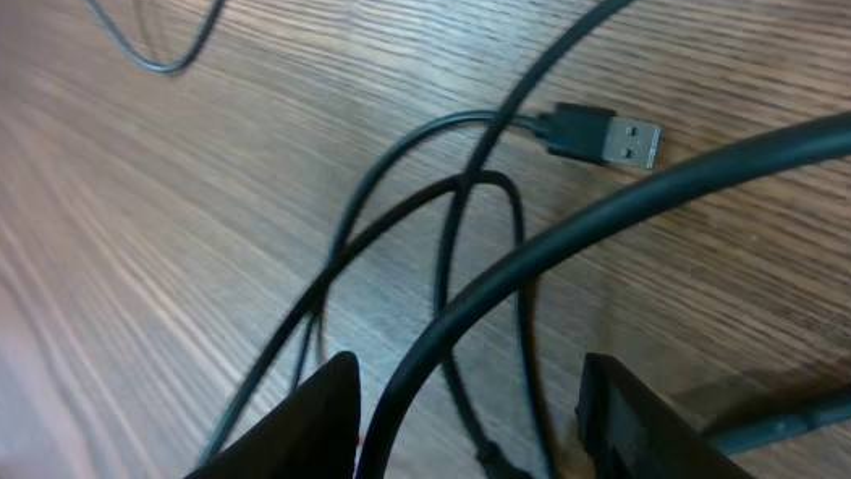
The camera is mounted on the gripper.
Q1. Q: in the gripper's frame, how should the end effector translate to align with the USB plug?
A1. 3.0 cm to the right / 2.4 cm up

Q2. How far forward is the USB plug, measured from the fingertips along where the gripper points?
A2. around 6.4 cm

